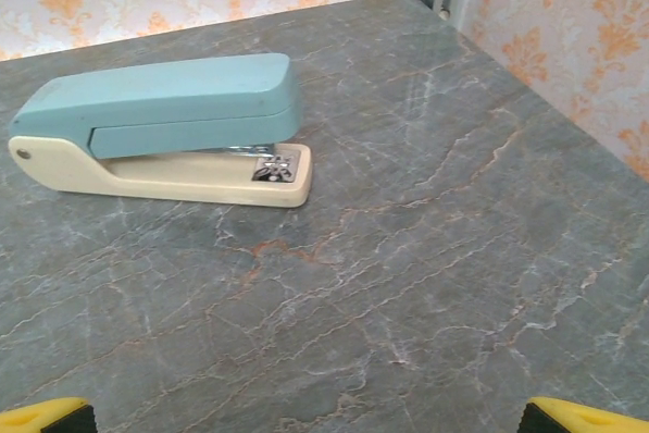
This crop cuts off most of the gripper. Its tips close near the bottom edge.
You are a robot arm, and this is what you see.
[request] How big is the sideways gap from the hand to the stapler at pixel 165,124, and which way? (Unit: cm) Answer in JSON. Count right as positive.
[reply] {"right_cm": -6}
